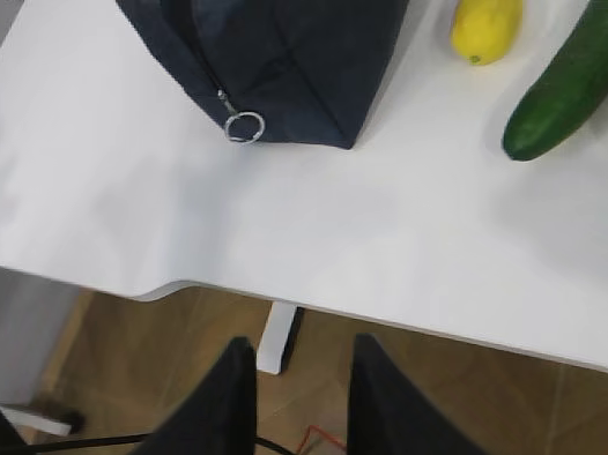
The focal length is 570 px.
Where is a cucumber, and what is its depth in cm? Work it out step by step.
Position in the image: (581, 74)
Edges: (555, 57), (607, 93)
Size in the image = sqrt((607 - 555)^2 + (93 - 57)^2) = 63 px
Physical size: about 3.8 cm
Depth = focal length * physical size / size in the image = 570 * 3.8 / 63 = 34.4 cm
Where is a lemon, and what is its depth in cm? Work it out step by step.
Position in the image: (487, 25)
Edges: (451, 32), (517, 32)
Size in the image = 517 - 451 = 66 px
Physical size: about 4.4 cm
Depth = focal length * physical size / size in the image = 570 * 4.4 / 66 = 38.0 cm
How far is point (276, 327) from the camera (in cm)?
130.8
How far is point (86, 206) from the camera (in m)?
0.554
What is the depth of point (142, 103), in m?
0.571
